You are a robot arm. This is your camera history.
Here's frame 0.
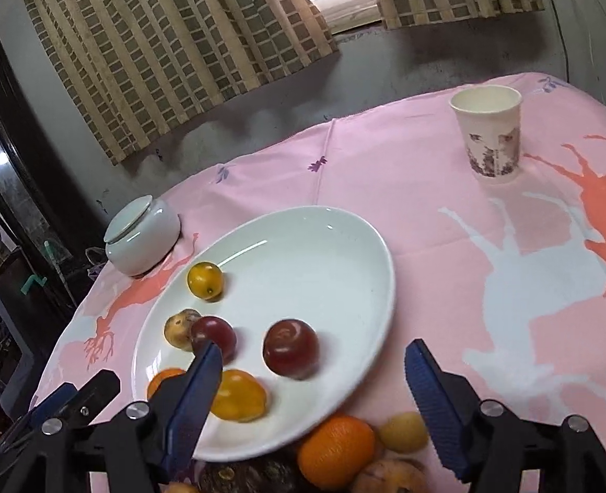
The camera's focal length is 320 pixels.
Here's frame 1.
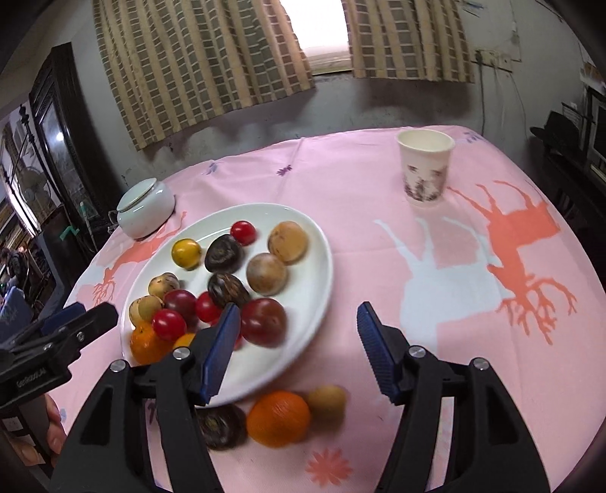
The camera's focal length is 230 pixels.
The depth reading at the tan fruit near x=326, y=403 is thirteen centimetres.
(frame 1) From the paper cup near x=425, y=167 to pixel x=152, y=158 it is one hundred thirty-two centimetres.
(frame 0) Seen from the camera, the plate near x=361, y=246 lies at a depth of twenty-seven centimetres.
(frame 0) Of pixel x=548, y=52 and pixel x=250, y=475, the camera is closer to pixel x=250, y=475.
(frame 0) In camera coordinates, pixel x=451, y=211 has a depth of twenty-seven centimetres.
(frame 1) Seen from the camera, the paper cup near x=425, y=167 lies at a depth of twenty-two centimetres.
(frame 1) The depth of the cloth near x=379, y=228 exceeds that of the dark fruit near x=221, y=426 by thirteen centimetres.
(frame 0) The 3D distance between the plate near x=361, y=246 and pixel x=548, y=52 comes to one hundred two centimetres.
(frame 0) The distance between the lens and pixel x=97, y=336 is forty centimetres.
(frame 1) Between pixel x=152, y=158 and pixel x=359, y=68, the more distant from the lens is pixel x=152, y=158.
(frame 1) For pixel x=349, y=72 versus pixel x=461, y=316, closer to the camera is pixel x=461, y=316.
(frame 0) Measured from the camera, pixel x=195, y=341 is twenty-four centimetres away.
